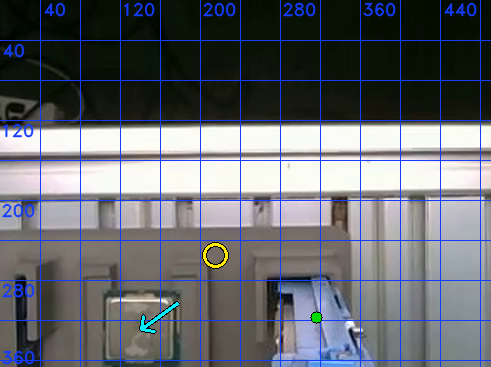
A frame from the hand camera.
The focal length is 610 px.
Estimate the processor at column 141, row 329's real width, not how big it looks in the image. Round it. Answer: 0.04 metres
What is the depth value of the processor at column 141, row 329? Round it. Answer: 0.29 metres
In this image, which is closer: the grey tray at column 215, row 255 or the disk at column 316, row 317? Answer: the disk
